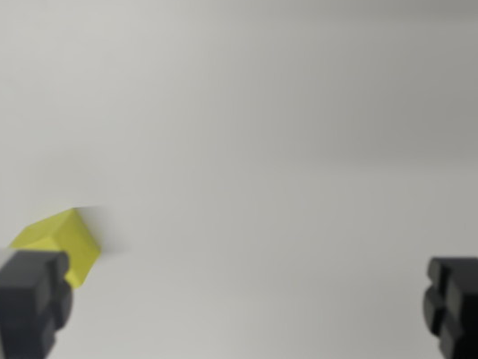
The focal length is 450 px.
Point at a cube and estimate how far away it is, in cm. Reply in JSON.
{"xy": [59, 243], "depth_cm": 39.5}
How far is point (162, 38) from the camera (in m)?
0.382
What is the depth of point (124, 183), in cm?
42.7
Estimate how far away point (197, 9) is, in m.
0.375
